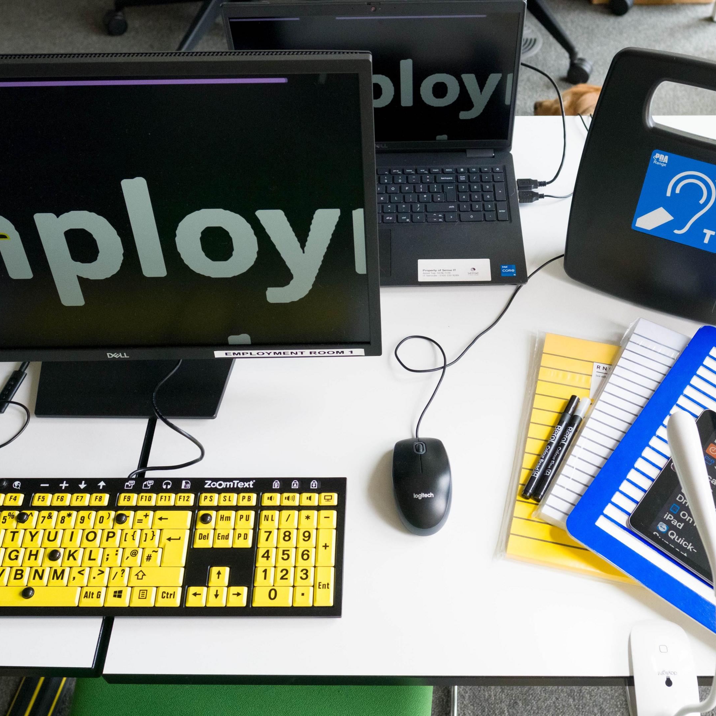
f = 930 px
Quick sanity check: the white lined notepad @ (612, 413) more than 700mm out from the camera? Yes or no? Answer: Yes
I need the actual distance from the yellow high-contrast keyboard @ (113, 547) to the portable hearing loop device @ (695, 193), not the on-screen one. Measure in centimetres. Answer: 67
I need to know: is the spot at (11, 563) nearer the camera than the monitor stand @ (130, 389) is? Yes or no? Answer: Yes
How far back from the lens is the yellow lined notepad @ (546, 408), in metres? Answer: 0.96
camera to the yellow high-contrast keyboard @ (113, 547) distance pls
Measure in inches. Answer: 33
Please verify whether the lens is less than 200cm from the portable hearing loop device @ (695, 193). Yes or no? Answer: Yes
